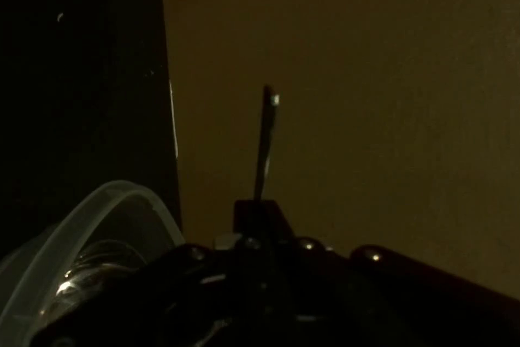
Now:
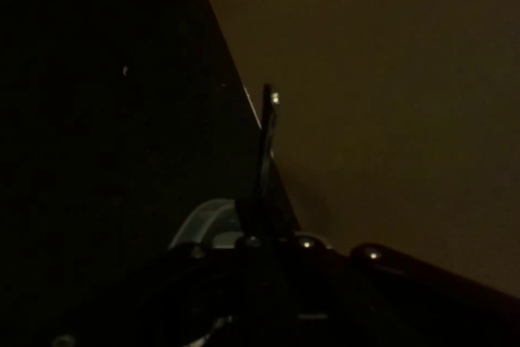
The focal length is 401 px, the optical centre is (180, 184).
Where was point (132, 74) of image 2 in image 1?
[65, 22]
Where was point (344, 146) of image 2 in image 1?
[243, 168]
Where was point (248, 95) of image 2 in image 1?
[171, 92]
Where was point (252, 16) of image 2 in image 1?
[197, 16]
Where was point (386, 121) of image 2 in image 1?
[285, 156]
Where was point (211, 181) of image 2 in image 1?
[114, 162]
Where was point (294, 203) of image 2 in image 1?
[183, 207]
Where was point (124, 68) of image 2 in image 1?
[59, 15]
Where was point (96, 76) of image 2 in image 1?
[26, 7]
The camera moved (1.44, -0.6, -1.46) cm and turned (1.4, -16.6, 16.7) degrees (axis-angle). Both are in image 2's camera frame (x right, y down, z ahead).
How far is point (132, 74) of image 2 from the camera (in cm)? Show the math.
Same point in image 1: (65, 22)
Lens distortion: small
With the camera's turn undone = (65, 22) rotated by (-1.4, 16.6, -16.7) degrees = (146, 62)
Parallax in x = 146 − 132 = 14 px
Pixels from centre = 146 − 180 = -34 px
Depth = (focal length × move right − pixels from centre × move ahead) / parallax = (401 × 1.44 − (-34) × (-1.46)) / 14 = (577.44 − 49.64) / 14 = 527.8 / 14 = 37.7 cm
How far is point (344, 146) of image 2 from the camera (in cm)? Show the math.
Same point in image 1: (243, 168)
Lens distortion: small
With the camera's turn undone = (243, 168) rotated by (-1.4, 16.6, -16.7) degrees = (363, 140)
Parallax in x = 363 − 344 = 19 px
Pixels from centre = 363 − 180 = 183 px
Depth = (focal length × move right − pixels from centre × move ahead) / parallax = (401 × 1.44 − 183 × (-1.46)) / 19 = (577.44 − (-267.18)) / 19 = 844.62 / 19 = 44.5 cm
